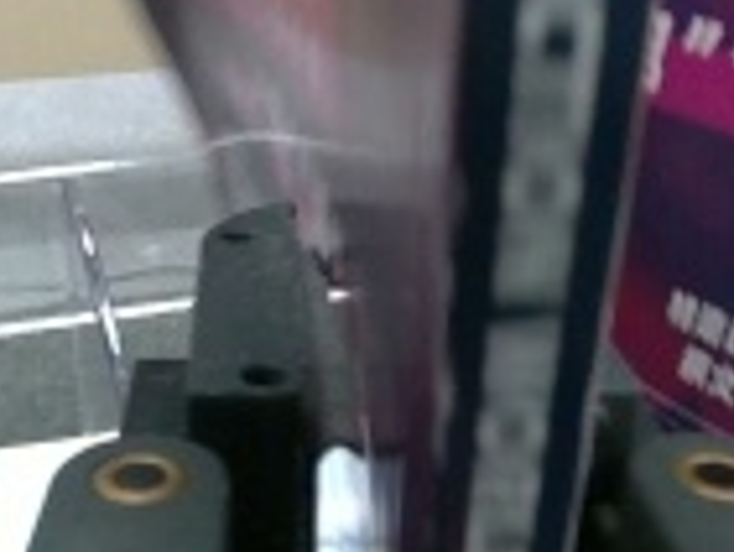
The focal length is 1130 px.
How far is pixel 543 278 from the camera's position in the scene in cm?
5.5

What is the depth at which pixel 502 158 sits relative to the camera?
0.052m

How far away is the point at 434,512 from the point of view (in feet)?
0.200

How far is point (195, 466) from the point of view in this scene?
0.249 feet

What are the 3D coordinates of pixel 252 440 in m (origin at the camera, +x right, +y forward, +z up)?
(-0.008, 0.081, -0.012)

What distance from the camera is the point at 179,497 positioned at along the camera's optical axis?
7.3 cm

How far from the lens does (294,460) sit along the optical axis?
3.20 inches

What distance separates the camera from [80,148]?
2061mm

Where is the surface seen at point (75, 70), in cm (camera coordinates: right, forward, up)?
(-39.0, 146.7, 27.4)

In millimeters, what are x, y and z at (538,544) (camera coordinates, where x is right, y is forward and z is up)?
(9, 62, -14)

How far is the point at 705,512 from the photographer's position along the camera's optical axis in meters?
0.074

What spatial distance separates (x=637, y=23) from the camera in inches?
1.97
